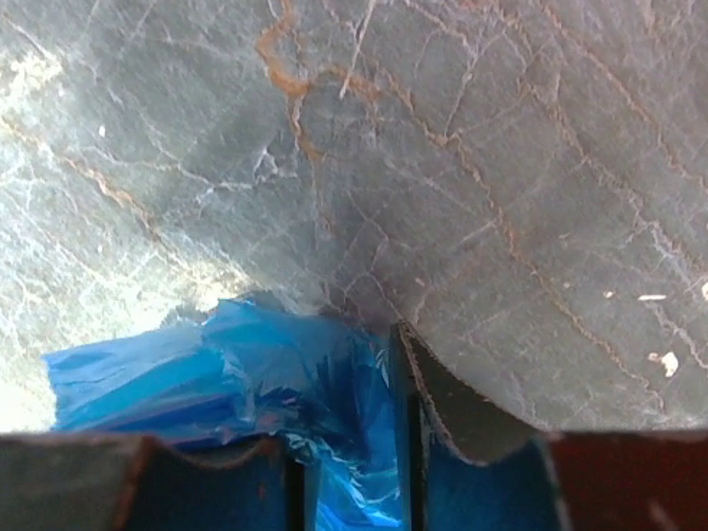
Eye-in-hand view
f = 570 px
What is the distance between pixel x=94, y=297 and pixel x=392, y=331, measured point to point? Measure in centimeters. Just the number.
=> 7.9
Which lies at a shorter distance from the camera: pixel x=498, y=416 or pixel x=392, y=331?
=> pixel x=498, y=416
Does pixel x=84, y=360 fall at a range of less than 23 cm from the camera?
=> yes
